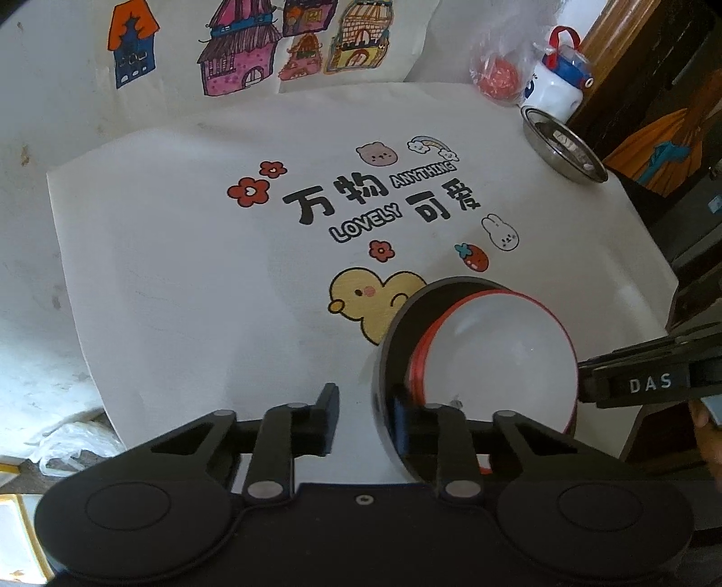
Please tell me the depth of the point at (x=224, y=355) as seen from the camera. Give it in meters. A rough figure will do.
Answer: 0.18 m
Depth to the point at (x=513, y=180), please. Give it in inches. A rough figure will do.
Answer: 13 in
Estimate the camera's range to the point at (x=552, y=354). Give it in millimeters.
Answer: 149 mm
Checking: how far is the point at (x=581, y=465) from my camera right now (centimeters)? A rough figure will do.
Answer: 6 cm
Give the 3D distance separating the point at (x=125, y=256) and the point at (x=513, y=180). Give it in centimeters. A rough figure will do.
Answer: 38 cm
